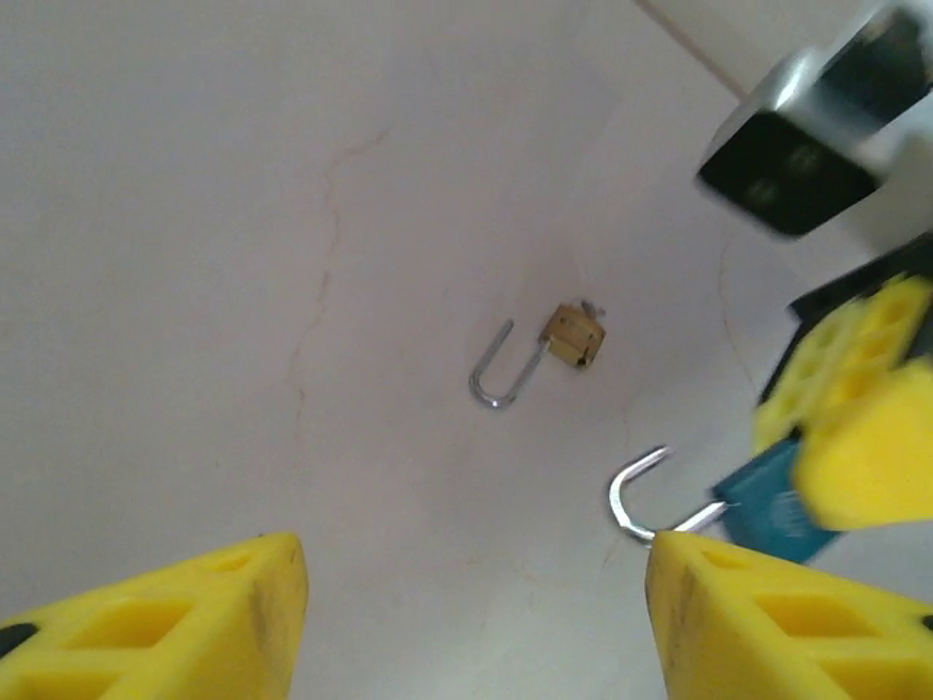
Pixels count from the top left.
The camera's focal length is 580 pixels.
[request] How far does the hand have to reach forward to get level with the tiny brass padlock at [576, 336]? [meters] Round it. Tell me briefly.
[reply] Approximately 0.20 m.
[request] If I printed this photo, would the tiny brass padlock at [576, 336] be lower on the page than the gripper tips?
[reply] No.
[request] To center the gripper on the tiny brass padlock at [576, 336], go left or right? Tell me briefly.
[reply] It's right for the tiny brass padlock at [576, 336].
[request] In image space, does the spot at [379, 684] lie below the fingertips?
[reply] Yes.
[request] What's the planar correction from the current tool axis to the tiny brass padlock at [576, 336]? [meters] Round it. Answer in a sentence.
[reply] Move the gripper 0.05 m to the right and 0.05 m down.
